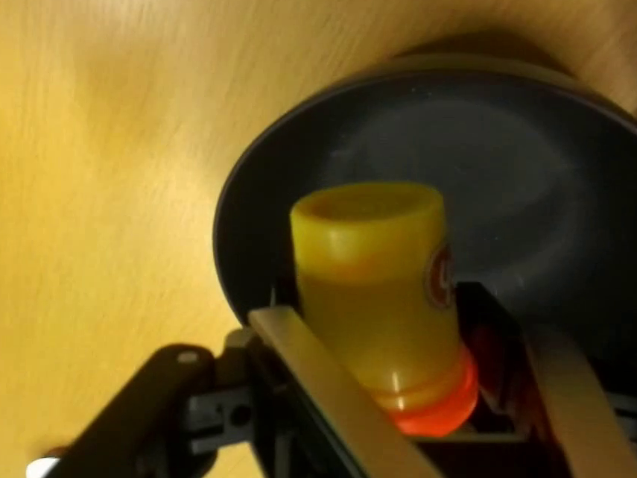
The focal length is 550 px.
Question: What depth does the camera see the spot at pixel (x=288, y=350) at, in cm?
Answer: ~11.6 centimetres.

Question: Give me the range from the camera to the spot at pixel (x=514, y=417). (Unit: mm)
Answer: ~137 millimetres.

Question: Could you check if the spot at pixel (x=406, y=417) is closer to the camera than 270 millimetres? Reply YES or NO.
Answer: YES.

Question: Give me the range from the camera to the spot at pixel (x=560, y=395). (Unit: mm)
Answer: ~102 millimetres.

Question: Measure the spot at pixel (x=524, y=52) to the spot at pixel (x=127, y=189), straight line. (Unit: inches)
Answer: ~8.1 inches.

